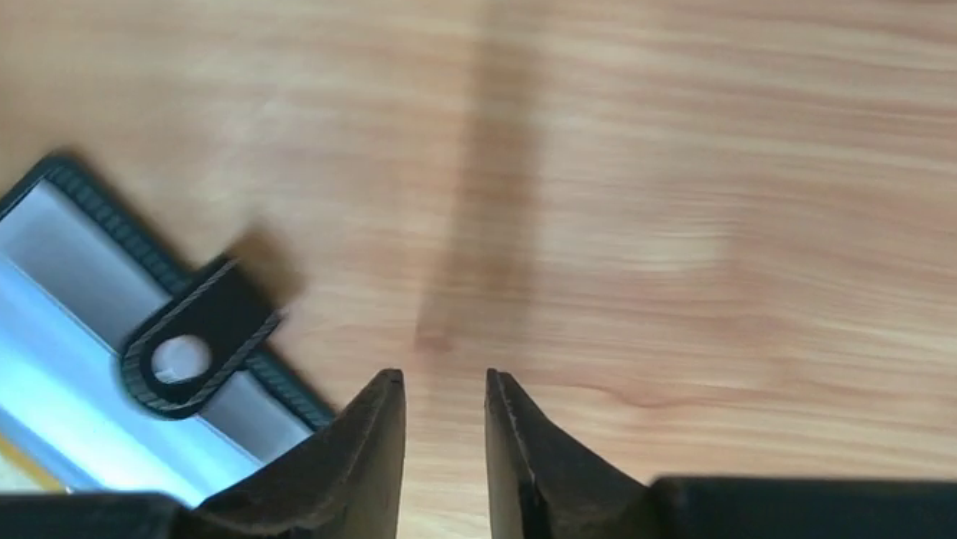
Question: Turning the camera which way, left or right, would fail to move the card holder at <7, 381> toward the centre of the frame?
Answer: Right

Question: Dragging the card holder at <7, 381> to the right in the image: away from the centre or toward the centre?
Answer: Toward the centre

